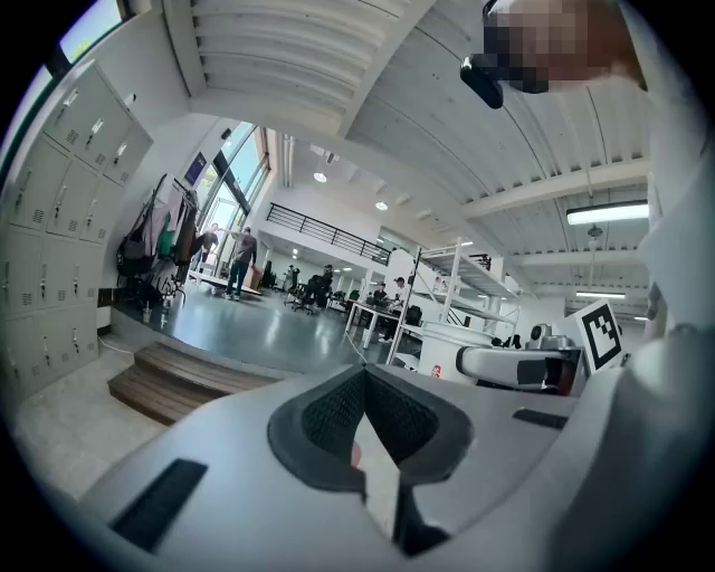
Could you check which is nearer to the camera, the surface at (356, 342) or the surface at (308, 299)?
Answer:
The surface at (356, 342).
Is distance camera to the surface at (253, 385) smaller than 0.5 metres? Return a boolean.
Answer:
False
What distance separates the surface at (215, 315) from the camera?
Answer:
Around 2.06 metres.
